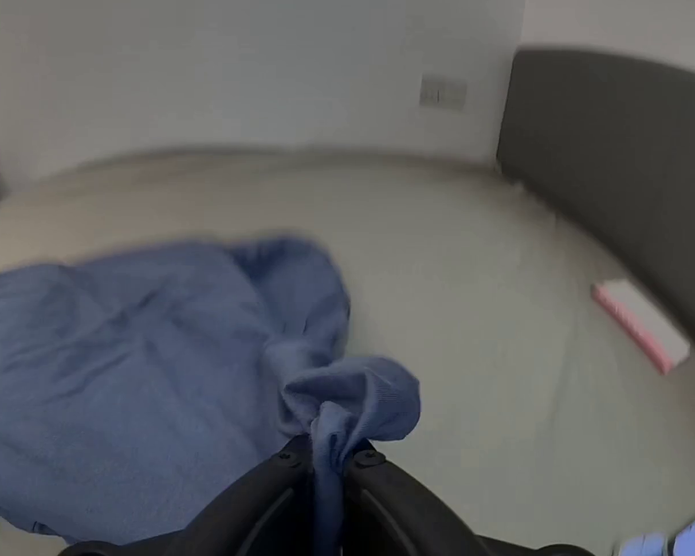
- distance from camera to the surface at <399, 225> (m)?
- Approximately 0.618 metres
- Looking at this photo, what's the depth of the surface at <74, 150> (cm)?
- Approximately 95.8 centimetres
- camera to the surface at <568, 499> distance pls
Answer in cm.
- Approximately 20.7 centimetres
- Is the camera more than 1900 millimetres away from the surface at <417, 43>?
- No
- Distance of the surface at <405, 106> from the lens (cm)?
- Approximately 106.9 centimetres
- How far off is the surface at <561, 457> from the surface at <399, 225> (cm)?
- Approximately 47.8 centimetres
